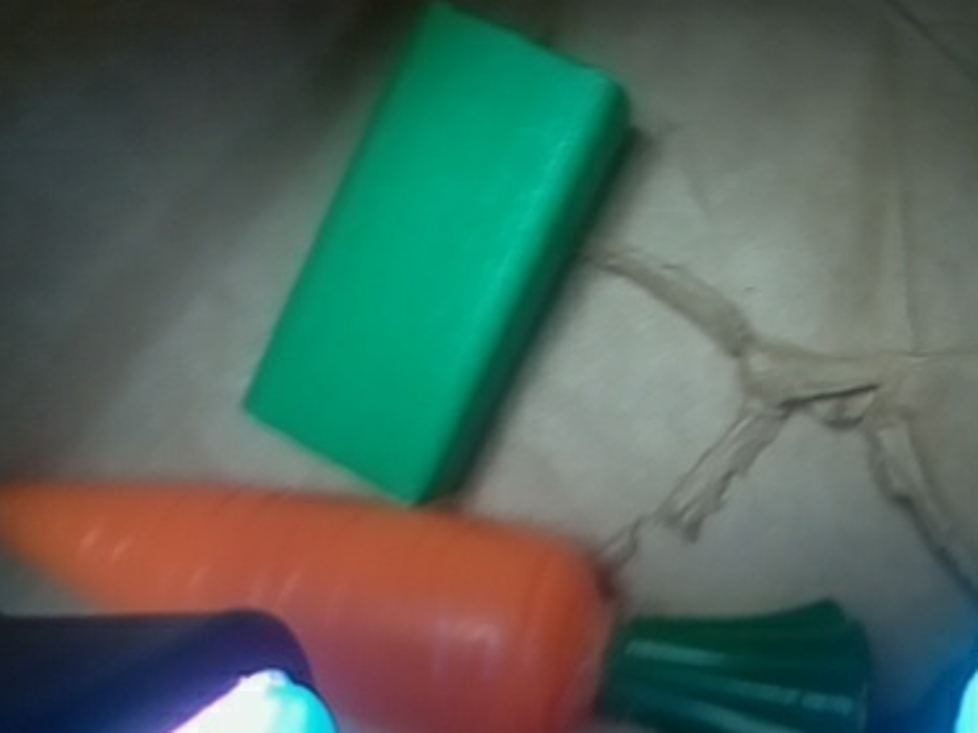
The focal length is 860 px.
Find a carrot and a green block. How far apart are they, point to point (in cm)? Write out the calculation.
Carrot: at (457, 632), depth ≈ 10.4 cm
Green block: at (486, 160), depth ≈ 11.8 cm
Gap in the image plane ≈ 6.1 cm
Depth gap = 11.8 - 10.4 = 1.4 cm
Total distance = √(gap in the image plane² + depth gap²) = √(6.1² + 1.4²) = 6.3 cm
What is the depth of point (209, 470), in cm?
12.6
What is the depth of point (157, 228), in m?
0.125
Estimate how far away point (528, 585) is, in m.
0.106
